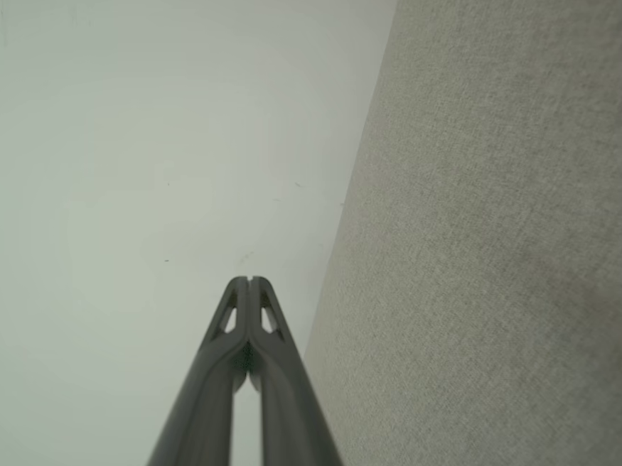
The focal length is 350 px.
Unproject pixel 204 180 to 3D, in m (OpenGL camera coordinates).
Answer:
(-0.159, 0.078, -0.506)

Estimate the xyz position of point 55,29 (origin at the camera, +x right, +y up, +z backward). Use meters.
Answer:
(-0.322, 0.260, -0.392)

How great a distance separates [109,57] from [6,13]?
5.26 inches

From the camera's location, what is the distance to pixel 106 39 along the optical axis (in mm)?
410

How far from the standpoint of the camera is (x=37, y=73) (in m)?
0.403

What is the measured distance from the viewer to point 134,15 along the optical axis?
40.9cm

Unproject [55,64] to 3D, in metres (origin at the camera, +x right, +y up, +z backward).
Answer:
(-0.330, 0.222, -0.405)

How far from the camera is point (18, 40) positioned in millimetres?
385

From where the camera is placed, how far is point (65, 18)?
391mm

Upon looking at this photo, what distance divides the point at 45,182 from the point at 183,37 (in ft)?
0.928

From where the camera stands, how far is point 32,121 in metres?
0.419

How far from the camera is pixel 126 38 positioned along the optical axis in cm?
41.6

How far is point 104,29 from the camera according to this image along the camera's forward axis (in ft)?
1.333

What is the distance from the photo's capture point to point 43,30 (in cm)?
38.8
